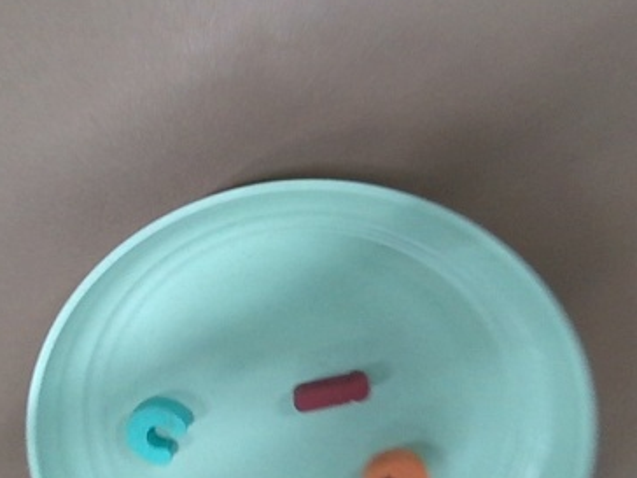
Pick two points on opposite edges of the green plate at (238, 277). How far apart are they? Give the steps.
Real size ≈ 19.6 cm
Edge pixels: (27, 428), (595, 428)
Size in the image = 595 − 27 = 568 px
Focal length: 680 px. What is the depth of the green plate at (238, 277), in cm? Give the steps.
Depth = focal length × real size ÷ size in the image = 680 × 19.6 ÷ 568 = 23.5 cm
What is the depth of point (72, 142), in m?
0.23
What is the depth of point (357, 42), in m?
0.22
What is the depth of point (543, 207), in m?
0.24
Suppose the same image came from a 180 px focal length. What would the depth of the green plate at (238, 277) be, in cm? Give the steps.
Depth = focal length × real size ÷ size in the image = 180 × 19.6 ÷ 568 = 6.2 cm
